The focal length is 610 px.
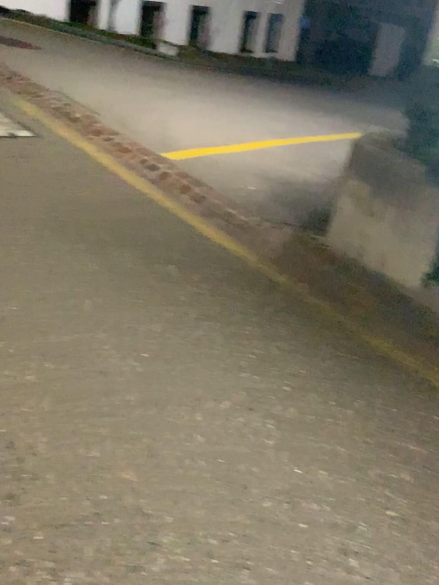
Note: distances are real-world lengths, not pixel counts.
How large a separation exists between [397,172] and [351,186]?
38 cm

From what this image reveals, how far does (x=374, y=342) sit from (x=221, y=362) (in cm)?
86

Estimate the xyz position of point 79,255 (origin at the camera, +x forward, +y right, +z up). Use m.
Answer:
(3.26, -0.74, 0.19)

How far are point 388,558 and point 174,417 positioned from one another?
0.85 m

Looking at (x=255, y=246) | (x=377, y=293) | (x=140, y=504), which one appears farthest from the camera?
(x=255, y=246)

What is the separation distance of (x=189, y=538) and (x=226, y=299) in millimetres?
1545

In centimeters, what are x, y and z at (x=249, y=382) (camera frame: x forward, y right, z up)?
(251, 12, -37)

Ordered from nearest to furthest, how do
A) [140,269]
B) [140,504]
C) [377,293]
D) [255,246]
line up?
[140,504], [140,269], [377,293], [255,246]

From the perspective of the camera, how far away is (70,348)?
97.9 inches

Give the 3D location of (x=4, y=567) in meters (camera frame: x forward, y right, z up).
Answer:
(1.58, -0.55, -0.70)

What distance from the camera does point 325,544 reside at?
1835 mm

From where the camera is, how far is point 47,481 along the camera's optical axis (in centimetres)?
185

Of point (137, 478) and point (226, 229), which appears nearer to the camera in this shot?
point (137, 478)

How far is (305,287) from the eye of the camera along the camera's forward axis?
344cm

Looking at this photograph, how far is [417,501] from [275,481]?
0.49 meters

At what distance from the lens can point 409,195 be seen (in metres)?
3.38

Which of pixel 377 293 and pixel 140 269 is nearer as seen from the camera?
pixel 140 269

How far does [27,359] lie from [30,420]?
0.36 m

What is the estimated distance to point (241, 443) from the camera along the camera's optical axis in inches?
85.5

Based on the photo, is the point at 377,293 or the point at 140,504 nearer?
the point at 140,504

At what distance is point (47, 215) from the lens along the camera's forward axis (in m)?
3.65

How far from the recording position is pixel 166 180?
4.59m

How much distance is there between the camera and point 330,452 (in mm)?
2216
